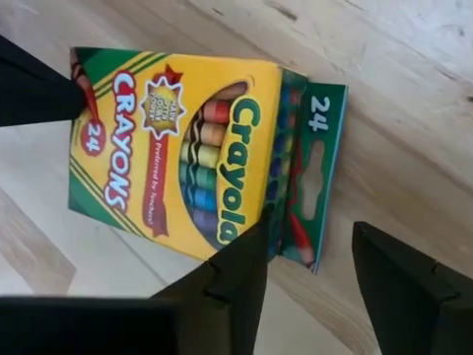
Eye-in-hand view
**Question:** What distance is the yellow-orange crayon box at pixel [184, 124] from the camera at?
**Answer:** About 11.3 cm.

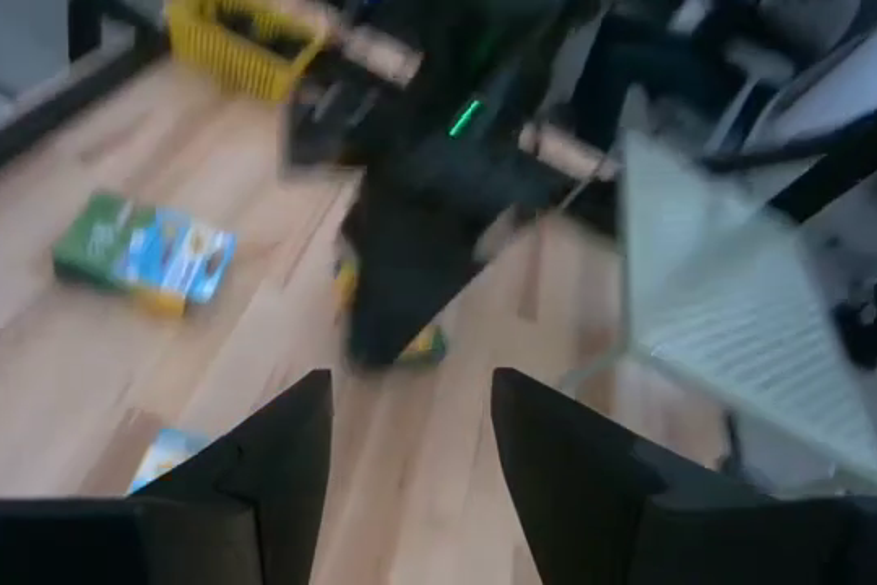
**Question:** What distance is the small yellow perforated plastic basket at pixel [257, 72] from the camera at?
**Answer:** About 57.4 cm.

